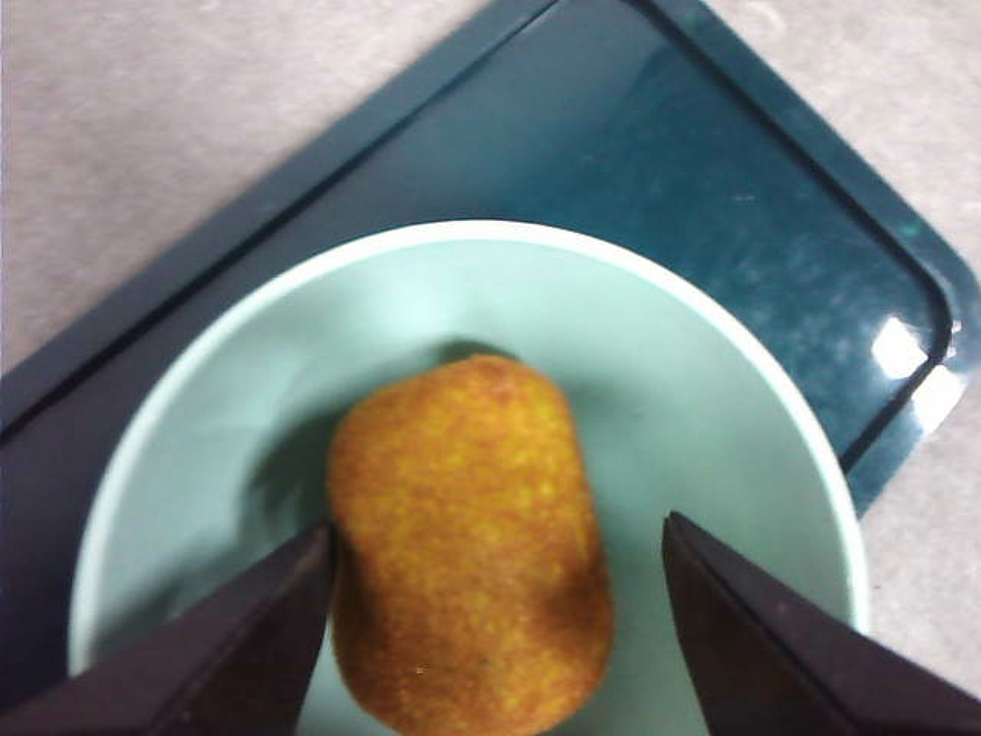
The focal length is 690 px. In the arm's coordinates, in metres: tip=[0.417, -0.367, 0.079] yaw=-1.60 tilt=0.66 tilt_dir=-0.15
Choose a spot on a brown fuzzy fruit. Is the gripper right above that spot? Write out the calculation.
Brown fuzzy fruit: at (468, 537)
Spot straight below the gripper: (507, 536)
Offset right in the image: about -0.007 m
Offset up in the image: about -0.001 m
Image right, in the arm's axes = (cos(yaw), sin(yaw)) = (cos(-1.60), sin(-1.60)) = (-0.029, -1.000)
Image up, in the arm's axes = (-sin(yaw), cos(yaw)) = (1.000, -0.029)
Move = offset right * image right + offset up * image up = -0.007 * (-0.029, -1.000) + (-0.001) * (1.000, -0.029) = (-0.001, 0.007) m
Target = tip + move = (0.417, -0.367) + (-0.001, 0.007) = (0.416, -0.360) m
Length of the move = sqrt((-0.001)^2 + 0.007^2) = 0.007 m
Lined up (within 0.02 m)? 0.007 < 0.02, so yes
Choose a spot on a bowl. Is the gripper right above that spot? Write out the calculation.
Bowl: at (506, 233)
Spot straight below the gripper: (507, 536)
Offset right in the image: about -0.002 m
Offset up in the image: about 0.052 m
Image right, in the arm's axes = (cos(yaw), sin(yaw)) = (cos(-1.60), sin(-1.60)) = (-0.029, -1.000)
Image up, in the arm's axes = (-sin(yaw), cos(yaw)) = (1.000, -0.029)
Move = offset right * image right + offset up * image up = -0.002 * (-0.029, -1.000) + 0.052 * (1.000, -0.029) = (0.052, 0.000) m
Target = tip + move = (0.417, -0.367) + (0.052, 0.000) = (0.469, -0.367) m
Length of the move = sqrt(0.052^2 + 0.000^2) = 0.052 m
Lined up (within 0.02 m)? 0.052 >= 0.02, so no
